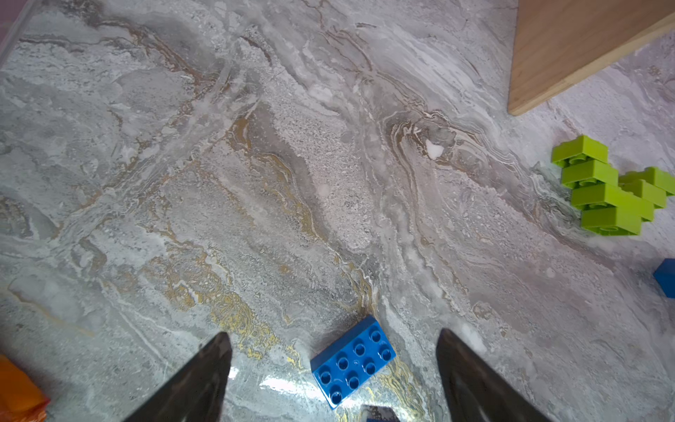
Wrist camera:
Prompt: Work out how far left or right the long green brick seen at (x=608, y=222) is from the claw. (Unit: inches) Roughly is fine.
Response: right 11 in

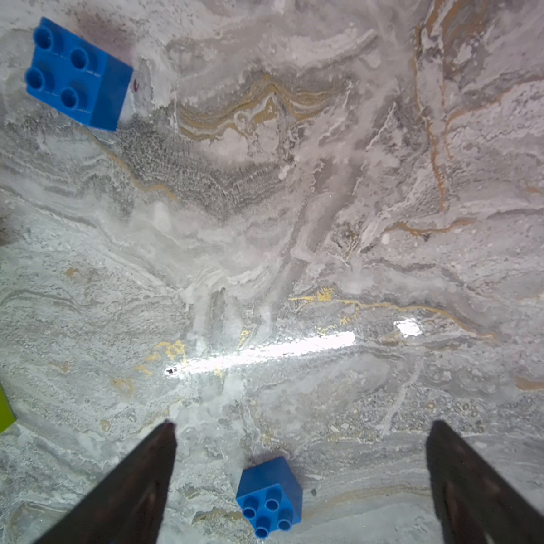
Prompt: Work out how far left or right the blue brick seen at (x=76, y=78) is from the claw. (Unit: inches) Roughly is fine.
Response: left 4 in

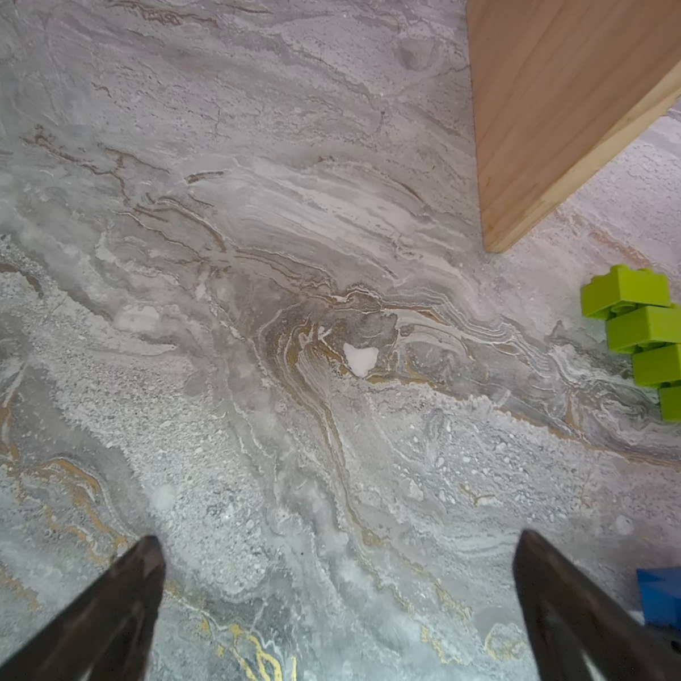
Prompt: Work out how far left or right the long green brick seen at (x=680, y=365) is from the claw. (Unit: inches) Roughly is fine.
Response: right 8 in

